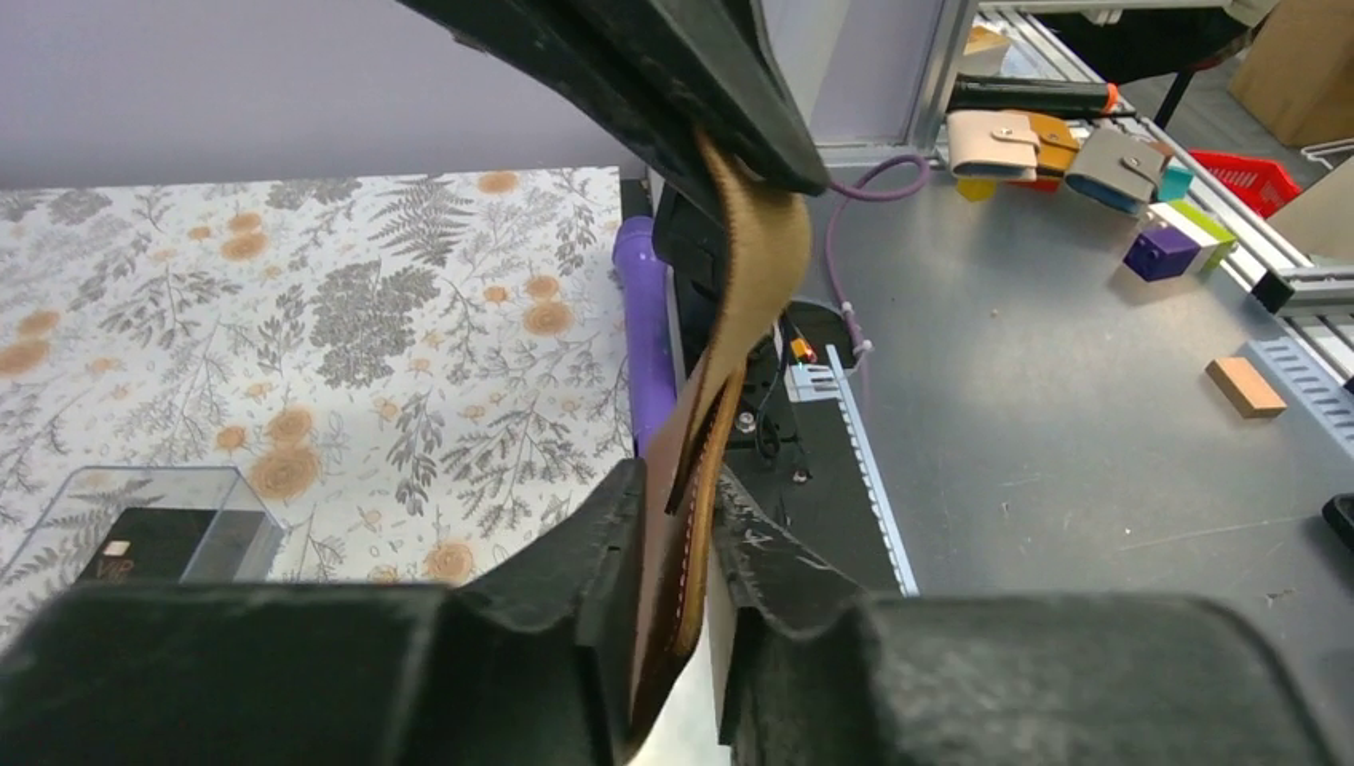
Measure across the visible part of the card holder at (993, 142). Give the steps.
Real span ≈ 8.2 cm
Edges: (950, 145), (1038, 145)
Span in the image = 1038 - 950 = 88 px
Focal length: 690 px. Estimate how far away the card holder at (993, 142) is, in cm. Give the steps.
Depth = focal length * real span / span in the image = 690 * 8.2 / 88 = 64.3 cm
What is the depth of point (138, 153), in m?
0.69
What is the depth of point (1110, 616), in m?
0.03
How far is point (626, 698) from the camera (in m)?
0.10
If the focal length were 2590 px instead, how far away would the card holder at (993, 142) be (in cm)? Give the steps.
Depth = focal length * real span / span in the image = 2590 * 8.2 / 88 = 241.3 cm
